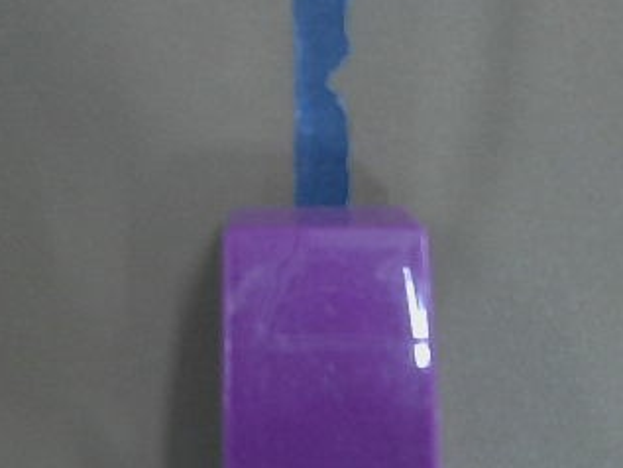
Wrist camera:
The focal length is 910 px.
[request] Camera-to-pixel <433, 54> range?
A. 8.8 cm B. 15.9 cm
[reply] B
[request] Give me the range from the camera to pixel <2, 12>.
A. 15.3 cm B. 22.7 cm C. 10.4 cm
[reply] A
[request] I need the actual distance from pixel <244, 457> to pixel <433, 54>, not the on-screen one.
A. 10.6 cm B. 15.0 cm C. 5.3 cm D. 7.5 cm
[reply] D
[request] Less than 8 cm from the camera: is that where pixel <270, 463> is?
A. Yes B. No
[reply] B
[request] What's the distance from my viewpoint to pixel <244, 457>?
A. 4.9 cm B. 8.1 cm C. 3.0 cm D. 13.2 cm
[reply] D
